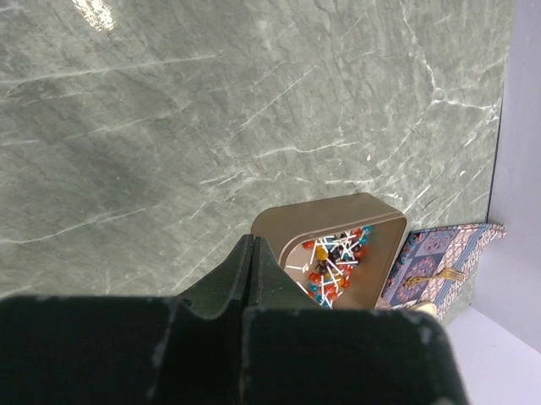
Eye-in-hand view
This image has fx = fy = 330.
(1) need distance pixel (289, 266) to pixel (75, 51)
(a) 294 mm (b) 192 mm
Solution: (a)
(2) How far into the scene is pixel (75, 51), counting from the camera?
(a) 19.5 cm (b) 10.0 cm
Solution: (a)
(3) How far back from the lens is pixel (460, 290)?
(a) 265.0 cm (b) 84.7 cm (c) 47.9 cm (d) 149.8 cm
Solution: (b)
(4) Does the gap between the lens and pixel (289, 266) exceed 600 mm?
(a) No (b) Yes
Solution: (a)
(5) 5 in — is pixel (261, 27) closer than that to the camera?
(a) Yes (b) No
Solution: (b)
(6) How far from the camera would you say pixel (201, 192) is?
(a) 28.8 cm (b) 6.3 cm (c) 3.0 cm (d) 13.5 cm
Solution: (a)
